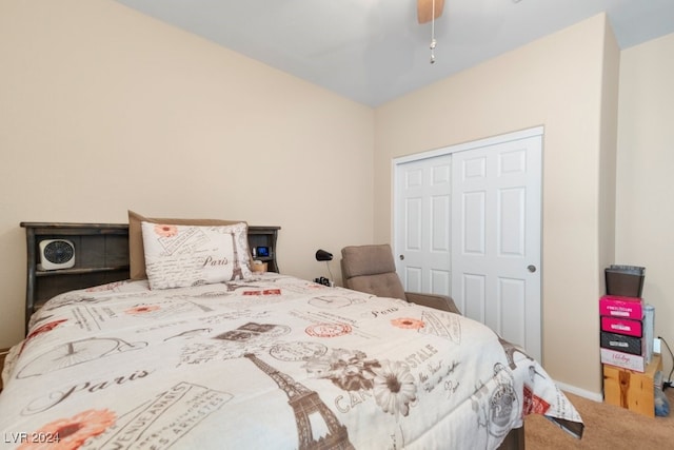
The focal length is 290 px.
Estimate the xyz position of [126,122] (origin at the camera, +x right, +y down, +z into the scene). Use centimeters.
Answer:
(-139, -68, 194)

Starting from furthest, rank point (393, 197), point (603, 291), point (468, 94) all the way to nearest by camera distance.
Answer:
point (393, 197), point (468, 94), point (603, 291)

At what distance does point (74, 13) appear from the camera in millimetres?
1785

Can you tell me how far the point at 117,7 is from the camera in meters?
1.93

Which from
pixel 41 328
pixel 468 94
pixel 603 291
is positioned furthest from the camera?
pixel 468 94

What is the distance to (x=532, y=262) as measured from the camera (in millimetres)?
2332

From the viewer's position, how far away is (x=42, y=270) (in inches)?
61.8

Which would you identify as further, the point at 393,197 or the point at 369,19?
the point at 393,197

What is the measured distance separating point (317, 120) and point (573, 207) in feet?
7.60

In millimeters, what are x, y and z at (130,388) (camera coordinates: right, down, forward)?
(-396, 313, 560)

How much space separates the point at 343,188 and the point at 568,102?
79.8 inches

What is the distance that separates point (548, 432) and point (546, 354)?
72 centimetres

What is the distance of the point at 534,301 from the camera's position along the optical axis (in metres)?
2.31

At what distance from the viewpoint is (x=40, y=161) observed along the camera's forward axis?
167 cm

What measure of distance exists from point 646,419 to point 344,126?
10.7 feet

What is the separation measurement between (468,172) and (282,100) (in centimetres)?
186

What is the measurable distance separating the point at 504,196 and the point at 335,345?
2286 millimetres

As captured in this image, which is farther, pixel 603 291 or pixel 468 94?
pixel 468 94

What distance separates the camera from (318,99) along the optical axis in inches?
120

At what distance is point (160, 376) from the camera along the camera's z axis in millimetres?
606

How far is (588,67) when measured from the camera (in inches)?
80.7

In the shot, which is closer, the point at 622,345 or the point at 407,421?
the point at 407,421

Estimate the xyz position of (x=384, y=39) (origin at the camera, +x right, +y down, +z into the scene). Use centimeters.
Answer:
(37, -145, 228)
